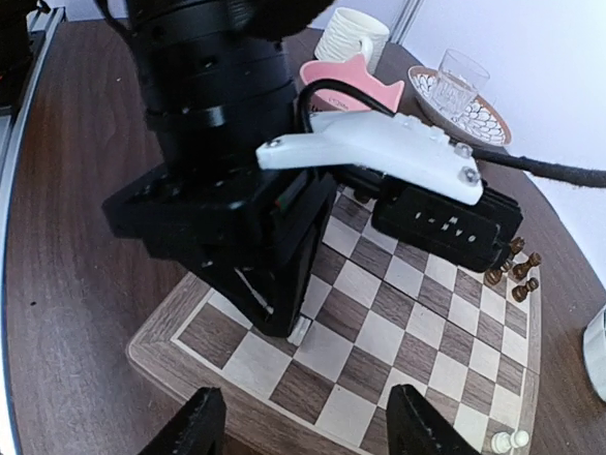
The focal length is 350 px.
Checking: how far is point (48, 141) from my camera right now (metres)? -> 0.260 metres.
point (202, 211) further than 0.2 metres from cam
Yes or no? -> No.
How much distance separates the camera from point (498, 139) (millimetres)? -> 509 millimetres.
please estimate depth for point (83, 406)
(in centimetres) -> 15.9 centimetres.
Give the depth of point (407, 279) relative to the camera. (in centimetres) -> 26.2 centimetres.
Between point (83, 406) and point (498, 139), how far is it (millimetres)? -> 626 millimetres.
